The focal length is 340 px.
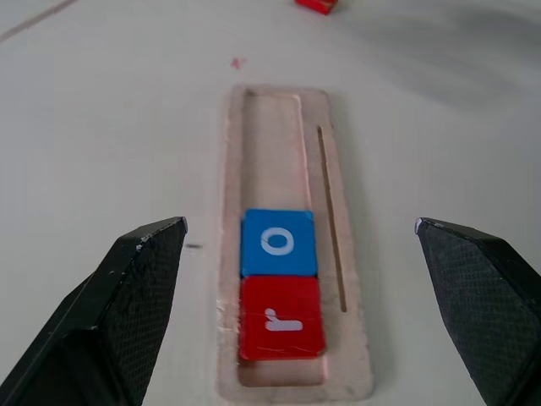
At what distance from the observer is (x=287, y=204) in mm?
163

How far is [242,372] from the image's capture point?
122 millimetres

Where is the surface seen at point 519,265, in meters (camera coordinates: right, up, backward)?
(0.051, -0.012, -0.069)

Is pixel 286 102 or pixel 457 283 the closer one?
pixel 457 283

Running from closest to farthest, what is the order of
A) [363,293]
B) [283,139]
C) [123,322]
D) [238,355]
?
[123,322] < [238,355] < [363,293] < [283,139]

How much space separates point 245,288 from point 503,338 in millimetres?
90

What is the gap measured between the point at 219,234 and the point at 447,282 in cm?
9.5

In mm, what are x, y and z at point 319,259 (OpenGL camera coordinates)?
(21, -24, -151)

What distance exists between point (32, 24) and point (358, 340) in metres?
0.270

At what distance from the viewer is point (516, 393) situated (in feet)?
0.206

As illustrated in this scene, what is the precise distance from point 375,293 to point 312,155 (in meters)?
0.077

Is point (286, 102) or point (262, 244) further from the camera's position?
point (286, 102)

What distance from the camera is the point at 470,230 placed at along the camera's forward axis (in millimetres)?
85

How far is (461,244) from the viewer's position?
0.263 feet

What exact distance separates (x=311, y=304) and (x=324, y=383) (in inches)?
1.14

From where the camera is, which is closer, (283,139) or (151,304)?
(151,304)

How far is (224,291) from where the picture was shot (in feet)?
0.445

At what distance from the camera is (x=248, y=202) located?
0.525ft

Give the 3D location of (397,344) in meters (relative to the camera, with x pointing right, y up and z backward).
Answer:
(0.051, -0.057, -0.135)

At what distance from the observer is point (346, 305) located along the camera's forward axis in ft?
0.463

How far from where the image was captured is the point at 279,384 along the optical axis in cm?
12.2

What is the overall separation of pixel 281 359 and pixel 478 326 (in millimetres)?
72

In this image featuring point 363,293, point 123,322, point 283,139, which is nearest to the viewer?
point 123,322
